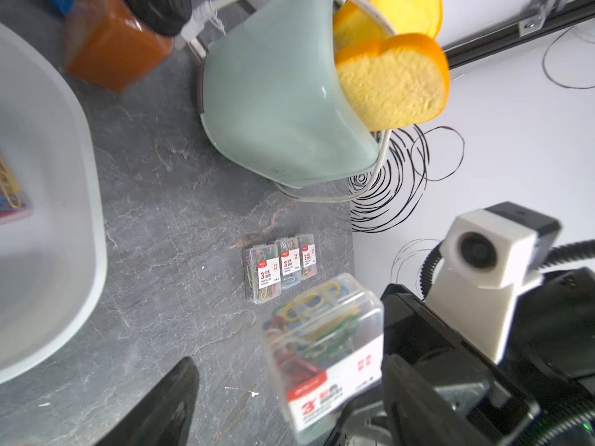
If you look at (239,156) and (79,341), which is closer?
(79,341)

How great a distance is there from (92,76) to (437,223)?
67.9 cm

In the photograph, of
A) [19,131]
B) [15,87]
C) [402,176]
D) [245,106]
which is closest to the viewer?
[15,87]

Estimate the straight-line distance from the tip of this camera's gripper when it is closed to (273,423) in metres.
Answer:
0.344

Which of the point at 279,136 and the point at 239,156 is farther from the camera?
the point at 239,156

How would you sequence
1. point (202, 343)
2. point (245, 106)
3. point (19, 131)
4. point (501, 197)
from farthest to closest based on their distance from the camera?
point (501, 197)
point (202, 343)
point (245, 106)
point (19, 131)

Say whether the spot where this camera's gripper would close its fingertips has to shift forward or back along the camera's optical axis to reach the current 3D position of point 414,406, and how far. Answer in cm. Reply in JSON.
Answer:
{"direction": "back", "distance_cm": 2.3}

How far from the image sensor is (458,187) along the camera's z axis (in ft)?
1.994

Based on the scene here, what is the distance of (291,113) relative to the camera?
0.234 meters

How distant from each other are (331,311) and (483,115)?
0.685 m

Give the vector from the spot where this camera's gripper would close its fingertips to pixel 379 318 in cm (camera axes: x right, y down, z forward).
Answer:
(3.6, -1.5, 0.7)

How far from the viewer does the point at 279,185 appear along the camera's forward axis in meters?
0.387

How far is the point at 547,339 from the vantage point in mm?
174

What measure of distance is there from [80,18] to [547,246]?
309 mm

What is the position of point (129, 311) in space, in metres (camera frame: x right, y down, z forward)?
(-0.148, 0.072, 0.212)

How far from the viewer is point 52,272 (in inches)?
6.37

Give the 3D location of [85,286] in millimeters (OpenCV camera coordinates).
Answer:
(-125, 35, 142)

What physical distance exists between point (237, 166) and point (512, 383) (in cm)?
32.0

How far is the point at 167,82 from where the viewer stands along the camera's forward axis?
0.259 m

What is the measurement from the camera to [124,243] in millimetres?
213

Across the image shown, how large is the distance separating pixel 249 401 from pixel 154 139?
0.316 meters

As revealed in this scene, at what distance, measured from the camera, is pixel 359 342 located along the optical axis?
3.97 inches

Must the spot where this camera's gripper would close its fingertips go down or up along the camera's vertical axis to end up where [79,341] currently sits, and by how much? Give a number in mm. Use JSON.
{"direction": "down", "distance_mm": 32}

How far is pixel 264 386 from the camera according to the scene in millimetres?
348

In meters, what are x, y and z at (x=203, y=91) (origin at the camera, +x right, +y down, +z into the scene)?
(-0.102, -0.133, 0.268)

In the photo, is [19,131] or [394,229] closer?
[19,131]

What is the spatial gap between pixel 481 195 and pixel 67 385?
2.418 ft
